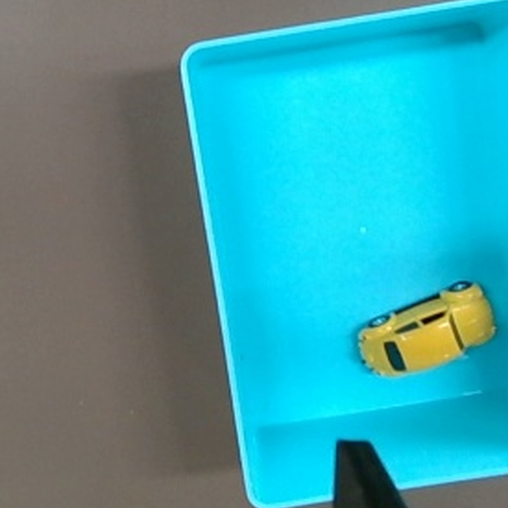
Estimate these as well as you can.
the yellow car span across	0.049 m
the yellow car estimated length	0.105 m
